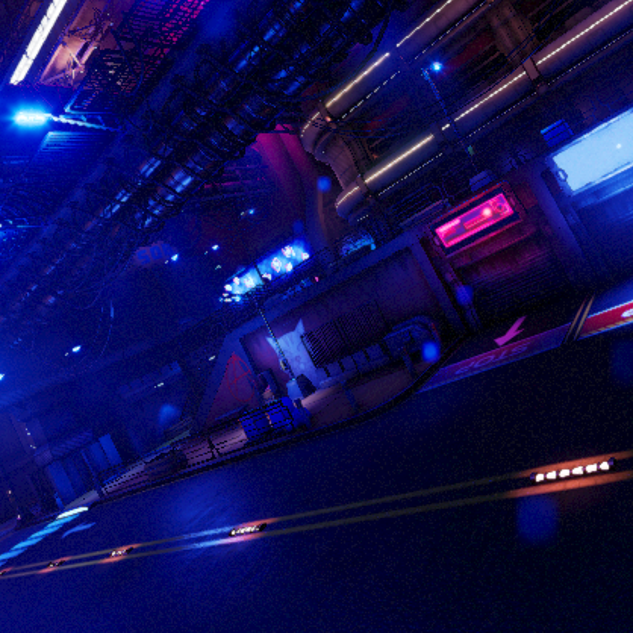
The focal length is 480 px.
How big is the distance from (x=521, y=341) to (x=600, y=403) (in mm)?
6402

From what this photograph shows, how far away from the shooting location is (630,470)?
596cm

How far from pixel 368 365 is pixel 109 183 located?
1351cm

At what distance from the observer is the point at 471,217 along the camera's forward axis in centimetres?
1712

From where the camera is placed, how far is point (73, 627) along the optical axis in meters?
11.9

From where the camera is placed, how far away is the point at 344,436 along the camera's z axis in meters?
14.7

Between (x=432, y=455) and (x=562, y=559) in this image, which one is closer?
(x=562, y=559)

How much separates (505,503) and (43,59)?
61622 millimetres

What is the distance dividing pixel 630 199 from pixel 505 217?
13.4ft

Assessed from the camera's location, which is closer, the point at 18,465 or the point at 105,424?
the point at 105,424

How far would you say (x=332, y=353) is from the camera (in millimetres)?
23997

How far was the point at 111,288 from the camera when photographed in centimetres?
4160

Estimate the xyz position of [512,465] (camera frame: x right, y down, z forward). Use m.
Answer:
(3.14, 2.32, 7.72)

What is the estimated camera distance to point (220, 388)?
29691 millimetres

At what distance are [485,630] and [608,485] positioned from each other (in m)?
2.35

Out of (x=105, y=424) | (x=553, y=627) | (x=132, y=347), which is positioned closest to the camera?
(x=553, y=627)

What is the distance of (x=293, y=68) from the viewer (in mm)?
14876

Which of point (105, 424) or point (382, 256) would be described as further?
point (105, 424)

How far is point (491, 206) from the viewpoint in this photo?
16563 mm

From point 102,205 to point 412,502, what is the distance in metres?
17.6

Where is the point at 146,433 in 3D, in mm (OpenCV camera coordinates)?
(-12228, 8293, 38699)

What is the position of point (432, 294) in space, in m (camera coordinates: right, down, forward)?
(4.86, -0.97, 19.70)

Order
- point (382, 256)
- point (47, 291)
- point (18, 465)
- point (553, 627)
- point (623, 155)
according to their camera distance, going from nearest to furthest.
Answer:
point (553, 627), point (623, 155), point (382, 256), point (47, 291), point (18, 465)
